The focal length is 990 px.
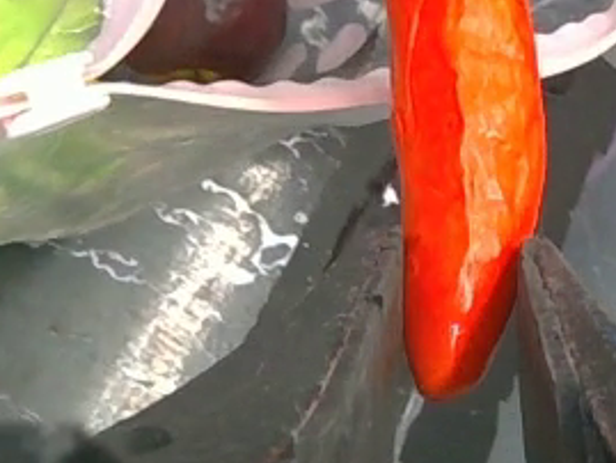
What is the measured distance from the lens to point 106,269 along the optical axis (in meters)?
0.487

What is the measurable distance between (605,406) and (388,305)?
4.2 cm

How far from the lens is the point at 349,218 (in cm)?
54.8

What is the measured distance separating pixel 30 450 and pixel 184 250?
471mm

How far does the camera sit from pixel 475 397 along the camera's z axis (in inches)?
21.69

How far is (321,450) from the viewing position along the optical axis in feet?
0.233

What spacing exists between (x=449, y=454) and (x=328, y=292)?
44.6 cm

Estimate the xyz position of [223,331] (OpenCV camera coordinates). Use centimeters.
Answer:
(-3.9, 4.8, 50.4)

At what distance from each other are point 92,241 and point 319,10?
0.190 metres

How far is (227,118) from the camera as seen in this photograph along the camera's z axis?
19.2 centimetres

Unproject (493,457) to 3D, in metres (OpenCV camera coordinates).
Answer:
(0.103, 0.124, 0.549)

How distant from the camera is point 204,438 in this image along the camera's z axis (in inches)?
3.01

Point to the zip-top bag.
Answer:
(90, 28)

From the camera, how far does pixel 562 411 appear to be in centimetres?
7.9

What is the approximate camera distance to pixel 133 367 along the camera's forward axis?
484 millimetres

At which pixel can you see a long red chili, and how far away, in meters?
(452, 8), 0.159 meters
